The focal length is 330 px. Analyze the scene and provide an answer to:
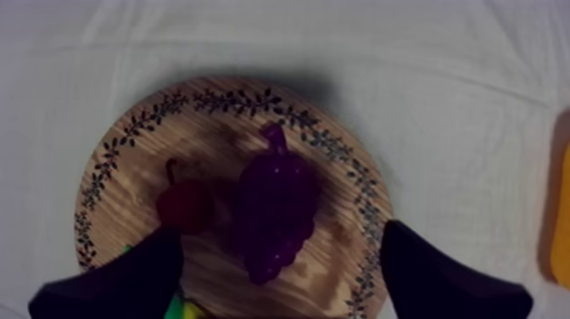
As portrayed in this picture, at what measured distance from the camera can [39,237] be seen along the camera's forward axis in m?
0.274

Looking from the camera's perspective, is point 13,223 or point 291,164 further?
point 13,223

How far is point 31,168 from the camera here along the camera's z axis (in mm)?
274

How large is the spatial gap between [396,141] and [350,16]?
12.5cm

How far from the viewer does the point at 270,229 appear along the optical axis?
0.233 m

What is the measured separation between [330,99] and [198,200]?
14.1cm

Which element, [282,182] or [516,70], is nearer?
[282,182]

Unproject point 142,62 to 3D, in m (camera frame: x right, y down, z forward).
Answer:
(-0.145, -0.093, 0.279)

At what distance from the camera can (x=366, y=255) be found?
0.276 meters

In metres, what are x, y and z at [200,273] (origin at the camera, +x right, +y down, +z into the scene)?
(-0.086, 0.103, 0.280)

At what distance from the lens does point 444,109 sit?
29.1cm

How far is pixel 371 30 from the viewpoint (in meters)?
0.288

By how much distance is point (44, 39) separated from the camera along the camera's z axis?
274mm

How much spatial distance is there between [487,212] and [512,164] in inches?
2.37

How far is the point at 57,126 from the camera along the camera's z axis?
0.904 ft

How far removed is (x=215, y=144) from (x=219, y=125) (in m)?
0.017
